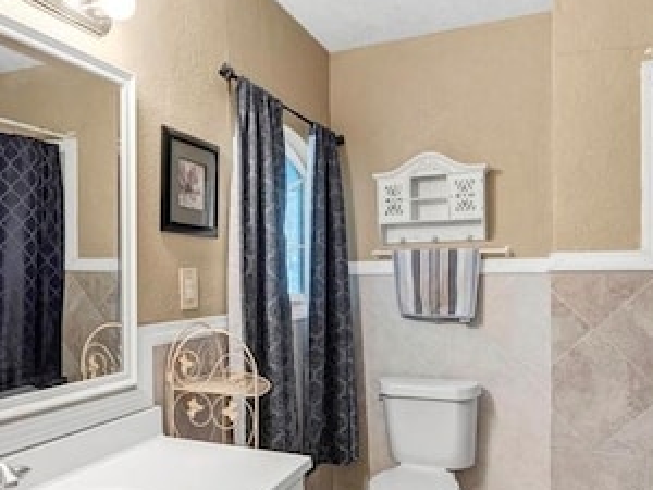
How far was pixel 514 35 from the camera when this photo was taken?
265 cm

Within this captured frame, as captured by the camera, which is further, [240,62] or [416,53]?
[416,53]

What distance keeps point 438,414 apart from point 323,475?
64 centimetres

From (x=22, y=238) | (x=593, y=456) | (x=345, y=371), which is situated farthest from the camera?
(x=345, y=371)

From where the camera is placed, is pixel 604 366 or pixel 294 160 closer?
pixel 604 366

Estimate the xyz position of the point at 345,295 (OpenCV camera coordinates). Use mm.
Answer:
(67, 236, 2578)

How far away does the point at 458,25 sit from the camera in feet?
8.83

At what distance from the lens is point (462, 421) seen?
2.37m

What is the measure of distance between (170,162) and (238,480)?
3.04 feet

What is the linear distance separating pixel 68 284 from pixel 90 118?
41cm

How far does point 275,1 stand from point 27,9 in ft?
4.13

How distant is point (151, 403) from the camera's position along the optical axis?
4.97 ft

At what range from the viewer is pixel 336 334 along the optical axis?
2.52 m

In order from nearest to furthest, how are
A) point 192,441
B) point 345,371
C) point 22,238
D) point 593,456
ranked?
point 22,238, point 192,441, point 593,456, point 345,371

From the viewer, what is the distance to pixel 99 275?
1.39 metres

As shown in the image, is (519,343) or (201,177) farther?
(519,343)

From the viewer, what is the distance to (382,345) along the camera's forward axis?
2.72 meters

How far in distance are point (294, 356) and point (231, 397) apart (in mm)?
568

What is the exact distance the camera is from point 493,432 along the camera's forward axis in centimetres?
253

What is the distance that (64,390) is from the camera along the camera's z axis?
1259 millimetres

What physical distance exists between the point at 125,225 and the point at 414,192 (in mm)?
1572

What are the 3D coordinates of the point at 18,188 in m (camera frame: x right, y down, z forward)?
(-0.69, -0.12, 1.22)

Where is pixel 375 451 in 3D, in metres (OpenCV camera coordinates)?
(0.22, 0.99, 2.68)
